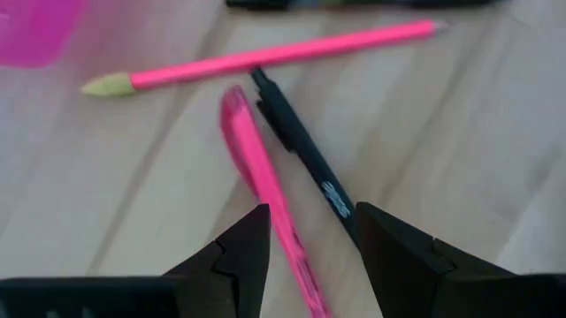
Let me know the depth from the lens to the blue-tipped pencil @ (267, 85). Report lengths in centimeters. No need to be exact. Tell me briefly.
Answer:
I can't find the blue-tipped pencil in this picture.
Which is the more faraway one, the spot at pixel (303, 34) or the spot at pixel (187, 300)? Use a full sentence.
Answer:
Ranking the spot at pixel (303, 34) and the spot at pixel (187, 300) by depth, the farther comes out as the spot at pixel (303, 34).
